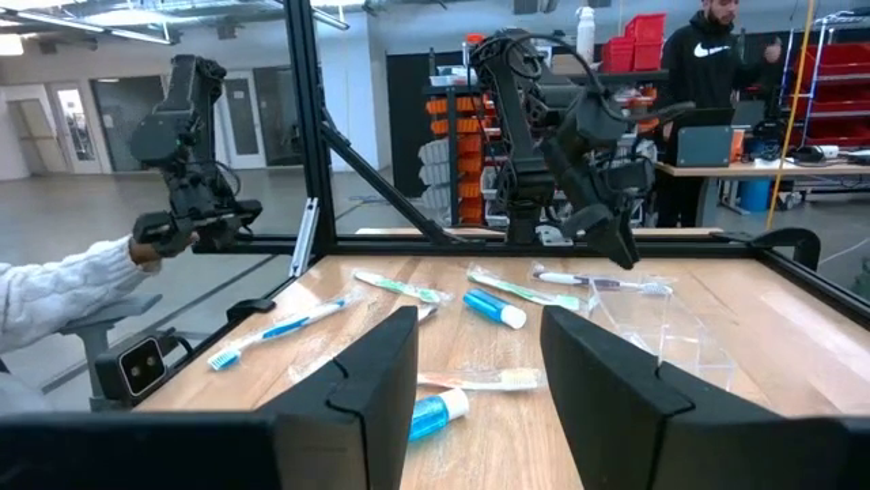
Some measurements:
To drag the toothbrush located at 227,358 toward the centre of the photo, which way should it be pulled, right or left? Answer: right
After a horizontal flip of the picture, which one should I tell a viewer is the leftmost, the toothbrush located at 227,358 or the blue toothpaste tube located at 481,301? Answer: the blue toothpaste tube
